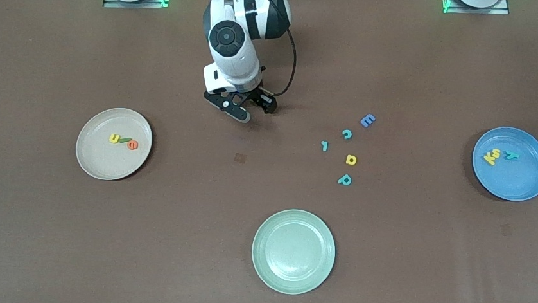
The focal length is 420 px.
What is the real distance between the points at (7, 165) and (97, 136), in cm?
24.4
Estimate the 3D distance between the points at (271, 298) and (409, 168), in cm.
47.9
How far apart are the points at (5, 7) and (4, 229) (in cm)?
67.7
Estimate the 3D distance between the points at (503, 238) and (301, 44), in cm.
74.8
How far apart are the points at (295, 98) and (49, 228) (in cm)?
71.2
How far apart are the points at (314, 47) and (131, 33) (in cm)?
54.2
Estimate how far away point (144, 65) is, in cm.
119.7
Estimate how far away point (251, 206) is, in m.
1.07
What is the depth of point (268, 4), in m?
0.85
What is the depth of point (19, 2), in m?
1.26
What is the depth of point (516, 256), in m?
1.03
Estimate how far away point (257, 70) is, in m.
0.92
